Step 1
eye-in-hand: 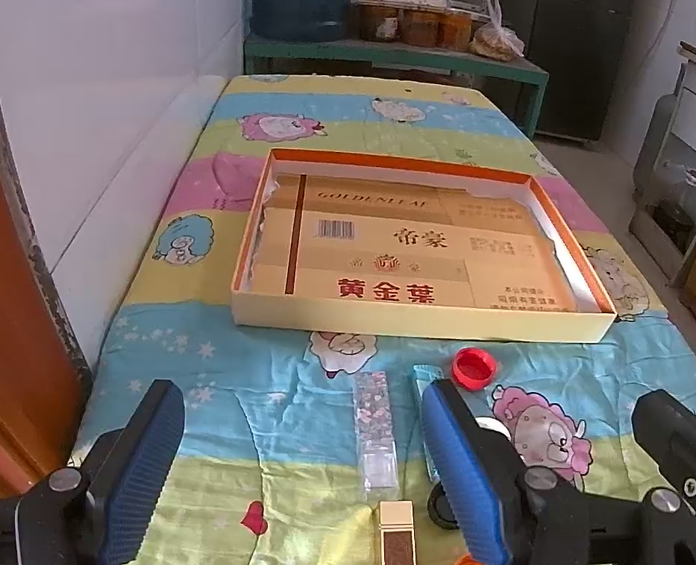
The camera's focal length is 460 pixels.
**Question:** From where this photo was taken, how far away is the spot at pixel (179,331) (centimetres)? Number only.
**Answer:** 30.8

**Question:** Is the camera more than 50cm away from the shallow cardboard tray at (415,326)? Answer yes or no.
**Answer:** No

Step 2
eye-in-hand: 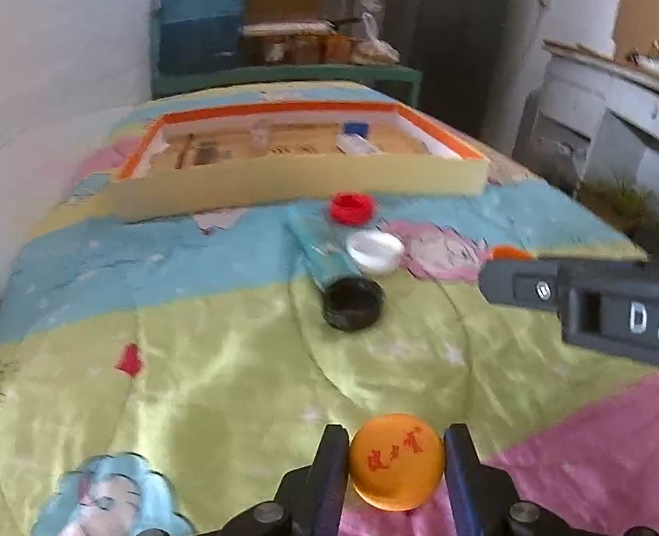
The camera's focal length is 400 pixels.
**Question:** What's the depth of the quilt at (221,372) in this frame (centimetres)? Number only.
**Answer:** 16.0

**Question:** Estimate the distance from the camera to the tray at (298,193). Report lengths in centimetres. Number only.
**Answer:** 29.3

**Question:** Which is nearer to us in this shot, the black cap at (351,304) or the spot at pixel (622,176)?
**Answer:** black cap at (351,304)

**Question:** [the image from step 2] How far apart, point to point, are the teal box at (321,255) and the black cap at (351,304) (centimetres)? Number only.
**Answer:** 3.7

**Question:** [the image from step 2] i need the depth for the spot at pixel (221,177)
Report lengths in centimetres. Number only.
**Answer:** 27.2

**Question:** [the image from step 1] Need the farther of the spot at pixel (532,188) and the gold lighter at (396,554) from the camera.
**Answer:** spot at pixel (532,188)

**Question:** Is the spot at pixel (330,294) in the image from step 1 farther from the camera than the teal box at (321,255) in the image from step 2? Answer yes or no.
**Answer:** Yes

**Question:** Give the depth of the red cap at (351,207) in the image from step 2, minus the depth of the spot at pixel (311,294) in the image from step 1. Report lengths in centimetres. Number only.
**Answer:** -6.7

